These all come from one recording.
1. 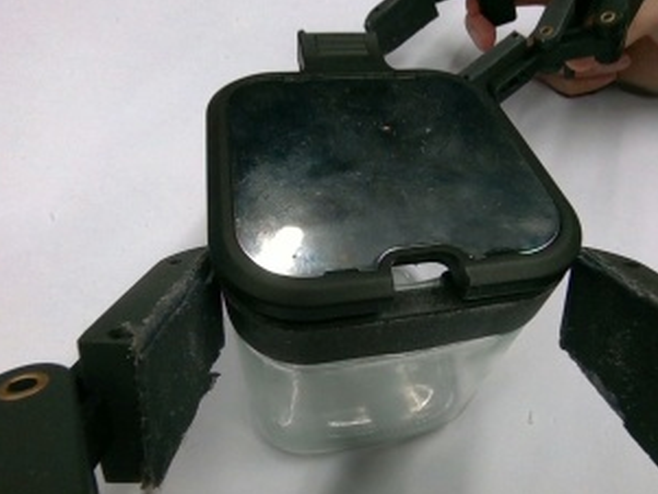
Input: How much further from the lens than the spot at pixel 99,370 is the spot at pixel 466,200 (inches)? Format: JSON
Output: {"answer_in": 1.4}
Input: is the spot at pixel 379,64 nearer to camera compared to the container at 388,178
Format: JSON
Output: {"answer": false}
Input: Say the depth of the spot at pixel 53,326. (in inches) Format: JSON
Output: {"answer_in": 6.8}
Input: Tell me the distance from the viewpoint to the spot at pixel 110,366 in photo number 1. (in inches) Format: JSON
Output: {"answer_in": 2.6}
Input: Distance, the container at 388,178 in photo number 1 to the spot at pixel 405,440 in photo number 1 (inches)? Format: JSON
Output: {"answer_in": 3.6}
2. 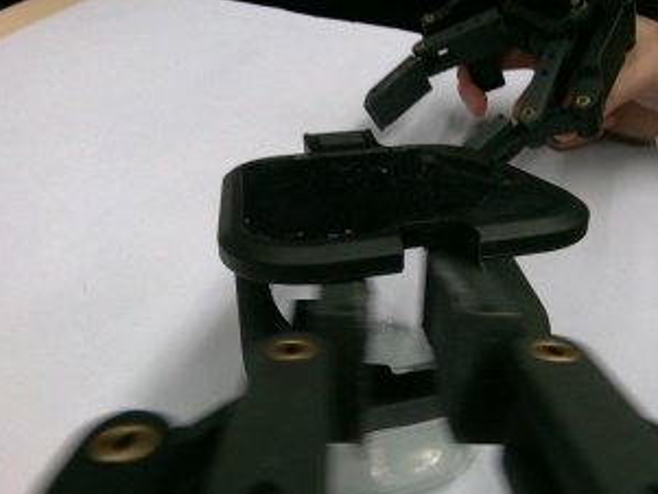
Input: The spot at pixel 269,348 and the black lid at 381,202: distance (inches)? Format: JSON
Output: {"answer_in": 2.0}
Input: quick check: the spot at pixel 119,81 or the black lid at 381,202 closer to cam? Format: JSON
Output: {"answer": "black lid at 381,202"}
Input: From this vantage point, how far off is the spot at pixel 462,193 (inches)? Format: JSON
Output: {"answer_in": 4.5}
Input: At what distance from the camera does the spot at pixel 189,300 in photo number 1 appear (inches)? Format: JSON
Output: {"answer_in": 3.2}
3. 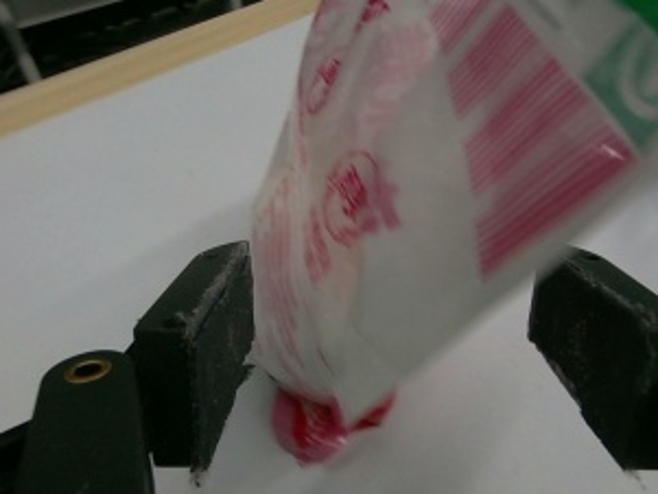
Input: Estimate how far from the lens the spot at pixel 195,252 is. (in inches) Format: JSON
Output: {"answer_in": 9.7}
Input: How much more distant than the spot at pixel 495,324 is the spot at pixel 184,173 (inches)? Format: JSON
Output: {"answer_in": 3.1}
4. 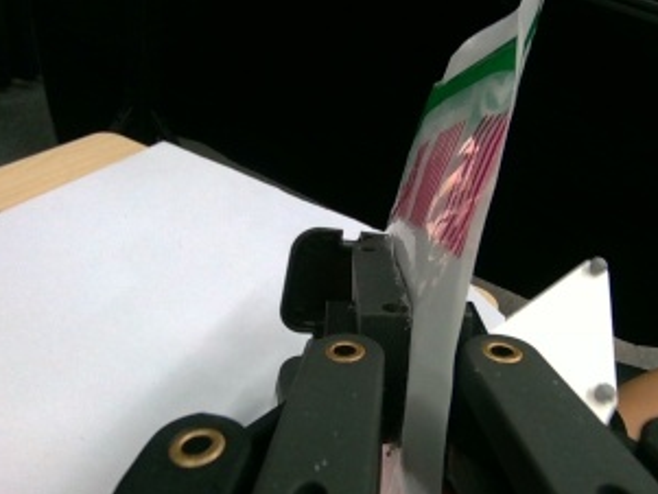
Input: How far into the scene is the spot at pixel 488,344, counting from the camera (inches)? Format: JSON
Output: {"answer_in": 2.9}
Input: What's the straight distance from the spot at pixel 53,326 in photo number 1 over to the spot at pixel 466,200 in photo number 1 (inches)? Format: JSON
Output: {"answer_in": 6.0}
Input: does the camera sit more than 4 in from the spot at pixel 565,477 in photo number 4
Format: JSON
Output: {"answer": false}
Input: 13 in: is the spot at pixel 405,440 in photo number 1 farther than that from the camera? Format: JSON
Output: {"answer": false}
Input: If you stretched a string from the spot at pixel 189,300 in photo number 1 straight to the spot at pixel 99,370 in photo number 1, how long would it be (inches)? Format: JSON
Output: {"answer_in": 0.8}
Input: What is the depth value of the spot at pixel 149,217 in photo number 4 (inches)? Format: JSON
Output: {"answer_in": 20.7}
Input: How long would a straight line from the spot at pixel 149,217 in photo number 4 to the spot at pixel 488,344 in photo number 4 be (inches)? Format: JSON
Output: {"answer_in": 19.8}
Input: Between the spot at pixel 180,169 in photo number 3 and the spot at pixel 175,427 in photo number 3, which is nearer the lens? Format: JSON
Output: {"answer": "spot at pixel 175,427 in photo number 3"}
